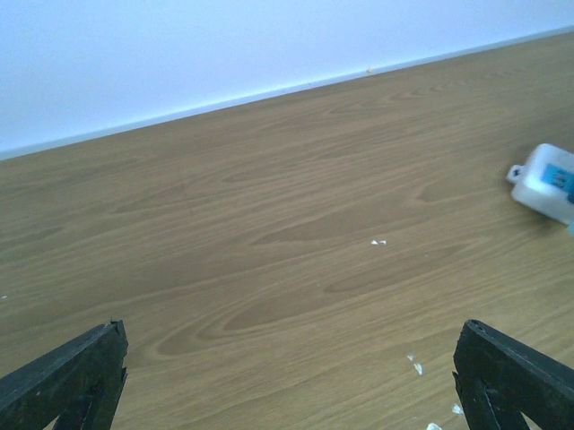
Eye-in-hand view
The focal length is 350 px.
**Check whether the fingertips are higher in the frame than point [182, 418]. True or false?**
True.

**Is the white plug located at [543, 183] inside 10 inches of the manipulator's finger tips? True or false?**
False.

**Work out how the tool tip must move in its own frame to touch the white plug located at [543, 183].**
10.6 inches right, 2.0 inches down and 10.8 inches forward.

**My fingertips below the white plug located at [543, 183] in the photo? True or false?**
True.

